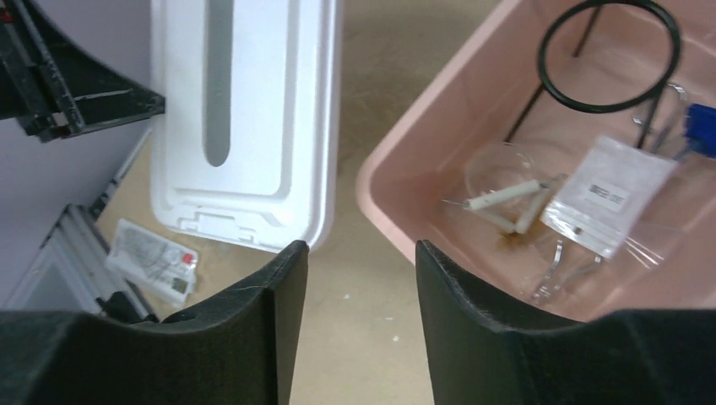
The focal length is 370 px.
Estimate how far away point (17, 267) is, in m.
0.621
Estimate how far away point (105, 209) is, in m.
0.594
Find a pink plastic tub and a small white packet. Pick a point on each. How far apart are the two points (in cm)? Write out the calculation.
Pink plastic tub: at (458, 120), depth ≈ 30.7 cm
Small white packet: at (593, 211), depth ≈ 29.0 cm
Difference in the image plane ≈ 12.8 cm
Depth difference = 30.7 - 29.0 = 1.7 cm
Straight-line distance = √(difference in the image plane² + depth difference²) = √(12.8² + 1.7²) = 12.9 cm
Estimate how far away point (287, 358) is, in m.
0.107
